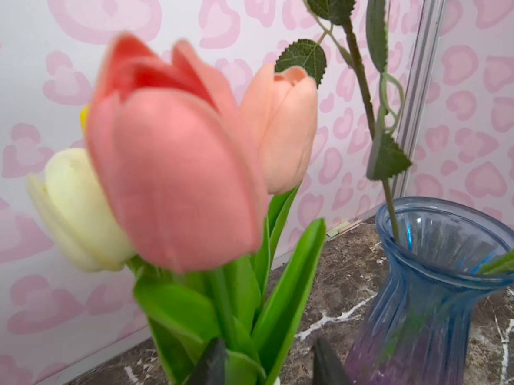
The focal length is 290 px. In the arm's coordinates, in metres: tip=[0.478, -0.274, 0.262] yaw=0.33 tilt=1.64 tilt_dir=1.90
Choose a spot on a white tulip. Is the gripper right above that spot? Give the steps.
White tulip: pixel (70, 199)
Where the gripper would land: below the image
Error right in the image ≈ -0.060 m
Error up in the image ≈ 0.012 m
Image right, in the arm's axes = (cos(yaw), sin(yaw)) = (cos(0.33), sin(0.33)) = (0.946, 0.324)
Image up, in the arm's axes = (-sin(yaw), cos(yaw)) = (-0.324, 0.946)
Move = error right × image right + error up × image up = -0.060 × (0.946, 0.324) + 0.012 × (-0.324, 0.946) = (-0.061, -0.008) m
Goal = tip + move = (0.478, -0.274) + (-0.061, -0.008) = (0.417, -0.282) m
Distance to move = √((-0.061)² + (-0.008)²) = 0.062 m
Lined up (within 0.02 m)? 0.062 ≥ 0.02, so no
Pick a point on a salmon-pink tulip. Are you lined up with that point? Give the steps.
Salmon-pink tulip: pixel (279, 107)
Where the gripper would land: below the image
Error right in the image ≈ 0.003 m
Error up in the image ≈ 0.030 m
Image right, in the arm's axes = (cos(yaw), sin(yaw)) = (cos(0.33), sin(0.33)) = (0.946, 0.324)
Image up, in the arm's axes = (-sin(yaw), cos(yaw)) = (-0.324, 0.946)
Move = error right × image right + error up × image up = 0.003 × (0.946, 0.324) + 0.030 × (-0.324, 0.946) = (-0.007, 0.029) m
Goal = tip + move = (0.478, -0.274) + (-0.007, 0.029) = (0.471, -0.245) m
Distance to move = √((-0.007)² + 0.029²) = 0.030 m
Lined up (within 0.02 m)? 0.030 ≥ 0.02, so no
